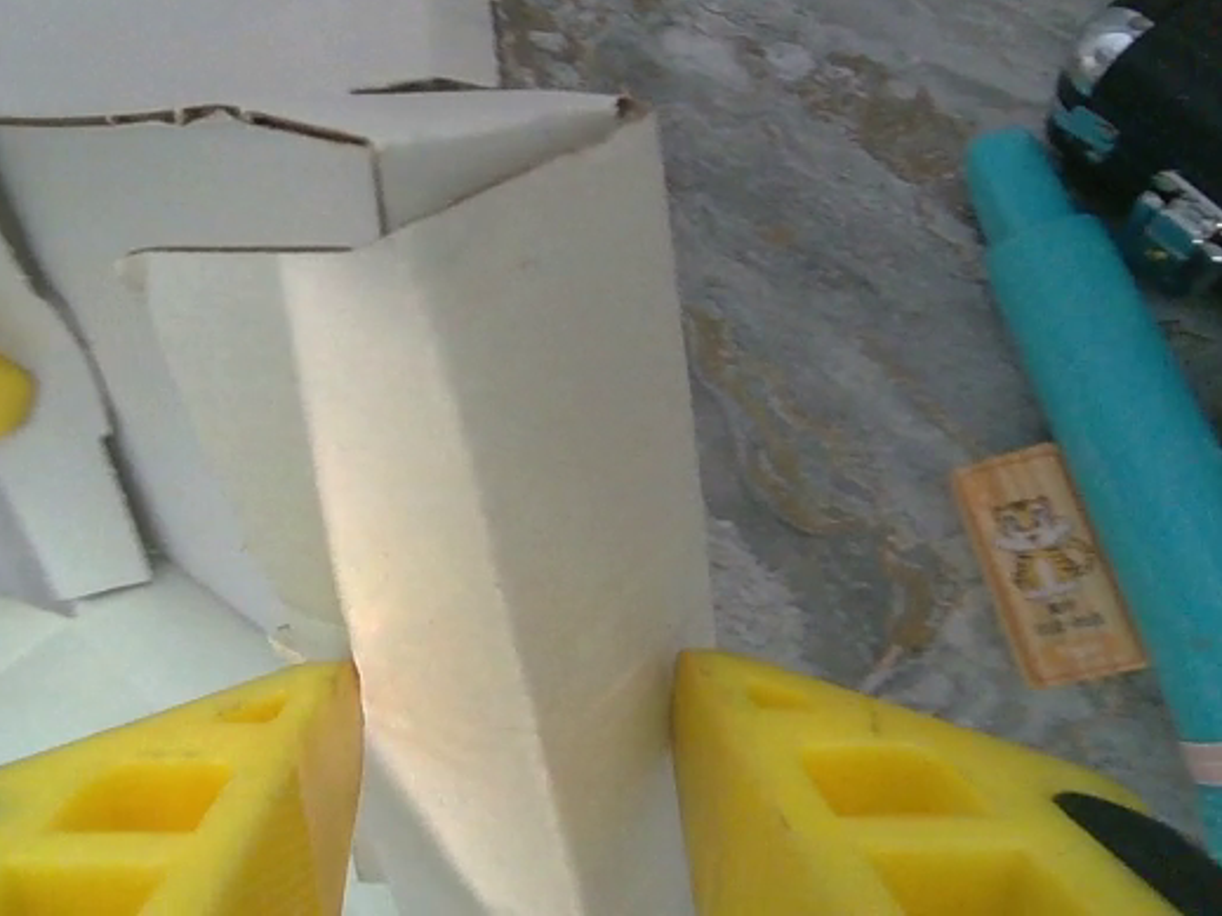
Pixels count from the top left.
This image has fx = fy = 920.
At its longest, the small wooden tag measures roughly 0.059m.
In reality, the small wooden tag is 0.029m wide.
From the lens, the small wooden tag is about 0.242m away.
